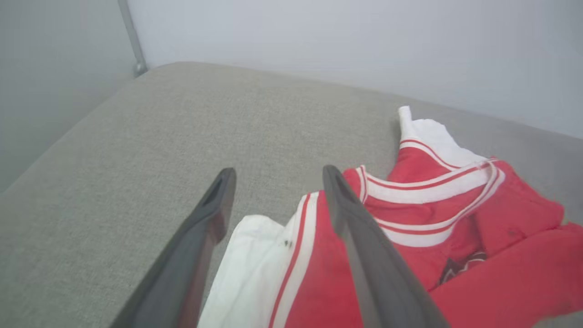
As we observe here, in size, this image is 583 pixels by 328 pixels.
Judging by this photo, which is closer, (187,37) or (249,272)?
(249,272)

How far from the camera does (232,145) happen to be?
27.4 cm

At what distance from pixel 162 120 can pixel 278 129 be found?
157mm

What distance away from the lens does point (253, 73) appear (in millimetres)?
429

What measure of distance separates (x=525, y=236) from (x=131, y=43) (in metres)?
0.836

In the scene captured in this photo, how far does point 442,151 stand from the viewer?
0.297m

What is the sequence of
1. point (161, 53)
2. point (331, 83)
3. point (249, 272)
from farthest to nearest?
1. point (161, 53)
2. point (331, 83)
3. point (249, 272)

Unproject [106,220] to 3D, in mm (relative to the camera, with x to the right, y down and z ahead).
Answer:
(-168, 58, 200)

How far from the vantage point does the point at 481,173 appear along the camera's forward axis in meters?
0.216

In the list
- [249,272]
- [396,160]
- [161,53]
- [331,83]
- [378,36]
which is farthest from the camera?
[161,53]

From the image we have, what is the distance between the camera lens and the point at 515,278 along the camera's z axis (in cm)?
15.8

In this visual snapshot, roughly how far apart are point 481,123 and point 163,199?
515 millimetres

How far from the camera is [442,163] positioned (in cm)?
26.5

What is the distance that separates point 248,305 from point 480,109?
0.749 meters

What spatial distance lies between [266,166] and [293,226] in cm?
9.2

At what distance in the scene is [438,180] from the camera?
22.5 centimetres

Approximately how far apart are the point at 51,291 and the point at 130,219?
74 millimetres

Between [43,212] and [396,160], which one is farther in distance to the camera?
[396,160]

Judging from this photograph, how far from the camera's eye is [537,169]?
317mm

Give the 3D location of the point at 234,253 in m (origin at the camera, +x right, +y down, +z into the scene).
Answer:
(-0.046, 0.081, 0.186)

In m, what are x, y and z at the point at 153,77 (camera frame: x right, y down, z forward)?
(-0.240, -0.142, 0.388)

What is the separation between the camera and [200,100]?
0.337m

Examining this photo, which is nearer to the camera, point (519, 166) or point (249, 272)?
point (249, 272)
